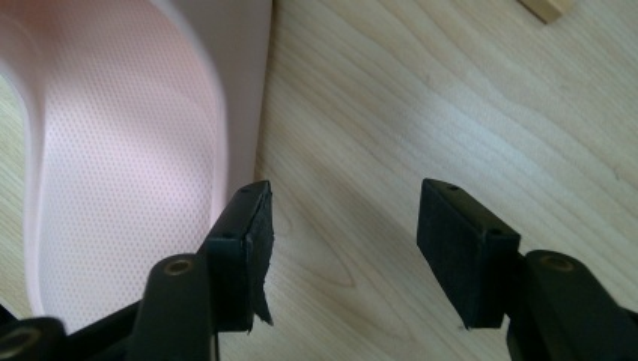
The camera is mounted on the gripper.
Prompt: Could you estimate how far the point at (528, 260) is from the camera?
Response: 2.6 in

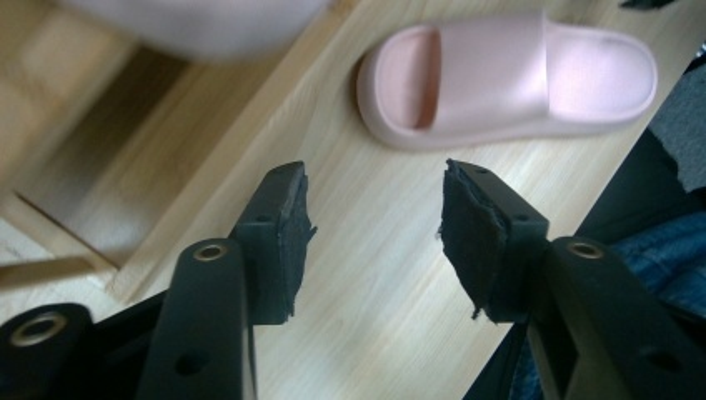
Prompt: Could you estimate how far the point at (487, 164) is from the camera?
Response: 12.7 in

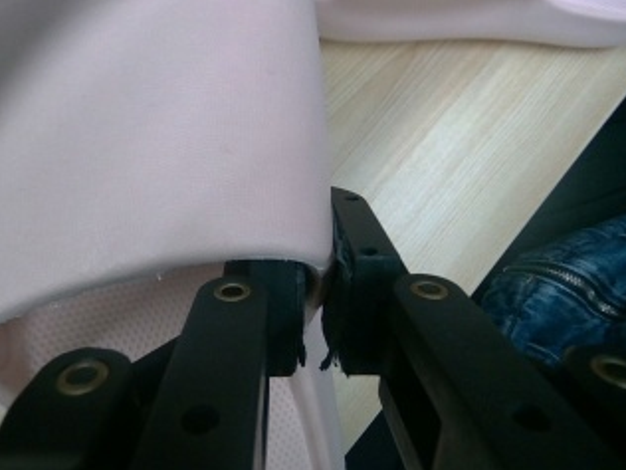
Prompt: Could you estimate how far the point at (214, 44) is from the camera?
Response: 3.9 in

